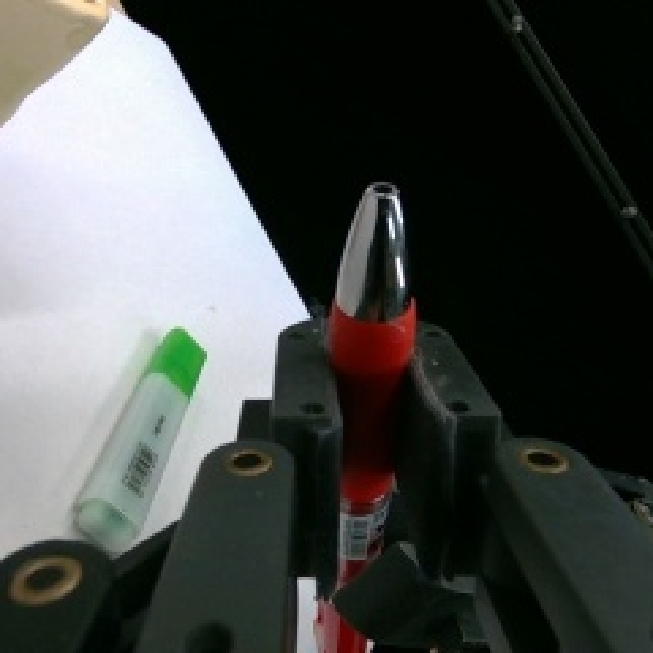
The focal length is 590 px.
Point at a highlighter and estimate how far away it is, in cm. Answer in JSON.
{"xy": [115, 496], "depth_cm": 21.2}
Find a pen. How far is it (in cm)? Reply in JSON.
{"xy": [371, 311], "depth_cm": 8.9}
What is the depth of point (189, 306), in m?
0.35
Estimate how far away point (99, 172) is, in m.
0.34
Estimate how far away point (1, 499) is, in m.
0.19
